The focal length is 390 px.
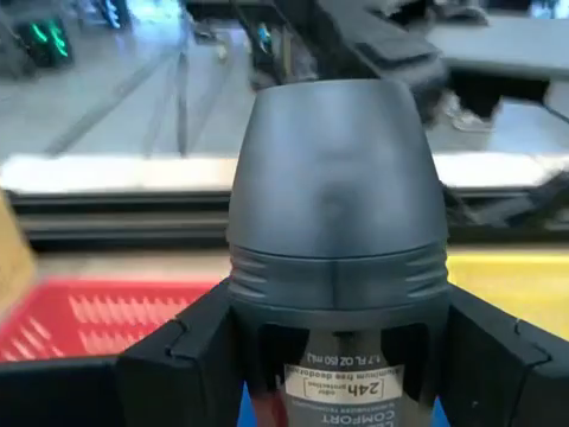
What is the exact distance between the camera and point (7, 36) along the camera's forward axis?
8.828 ft

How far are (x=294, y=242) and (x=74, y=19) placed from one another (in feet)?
13.36

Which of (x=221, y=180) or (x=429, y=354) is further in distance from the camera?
(x=221, y=180)

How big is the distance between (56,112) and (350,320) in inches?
98.88

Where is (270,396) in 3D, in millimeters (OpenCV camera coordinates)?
(-3, 39, 80)

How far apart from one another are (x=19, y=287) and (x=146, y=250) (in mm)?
83

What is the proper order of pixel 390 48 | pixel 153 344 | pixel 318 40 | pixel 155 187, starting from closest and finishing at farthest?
pixel 153 344, pixel 390 48, pixel 318 40, pixel 155 187

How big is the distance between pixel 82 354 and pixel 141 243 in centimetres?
10.0

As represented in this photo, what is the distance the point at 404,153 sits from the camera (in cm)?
7.6

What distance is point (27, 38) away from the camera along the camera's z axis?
279.8cm

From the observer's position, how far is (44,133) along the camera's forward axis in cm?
191.0

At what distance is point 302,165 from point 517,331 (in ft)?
0.16

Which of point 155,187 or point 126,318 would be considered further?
point 155,187

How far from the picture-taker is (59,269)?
0.933ft

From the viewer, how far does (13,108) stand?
221.3 centimetres

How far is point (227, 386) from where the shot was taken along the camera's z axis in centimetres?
7.1

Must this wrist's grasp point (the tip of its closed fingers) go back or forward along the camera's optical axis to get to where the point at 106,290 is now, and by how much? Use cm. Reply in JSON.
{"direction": "forward", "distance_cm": 9.7}

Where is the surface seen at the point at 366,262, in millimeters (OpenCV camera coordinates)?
(15, 9, 69)

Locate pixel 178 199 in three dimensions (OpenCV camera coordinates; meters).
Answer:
(-0.088, -0.011, 0.323)

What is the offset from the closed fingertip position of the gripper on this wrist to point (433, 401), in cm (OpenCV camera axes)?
(1.8, 2.1, -2.7)

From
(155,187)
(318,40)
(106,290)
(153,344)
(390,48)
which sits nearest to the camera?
(153,344)

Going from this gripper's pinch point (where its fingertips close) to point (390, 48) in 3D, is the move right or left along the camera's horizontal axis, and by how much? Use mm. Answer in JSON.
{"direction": "right", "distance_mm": 53}

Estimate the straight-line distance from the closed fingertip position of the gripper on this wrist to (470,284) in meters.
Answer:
0.14

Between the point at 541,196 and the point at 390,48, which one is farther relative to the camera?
the point at 541,196

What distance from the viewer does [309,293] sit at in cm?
7.1

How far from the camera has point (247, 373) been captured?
0.267ft

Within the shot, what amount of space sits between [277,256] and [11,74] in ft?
11.51
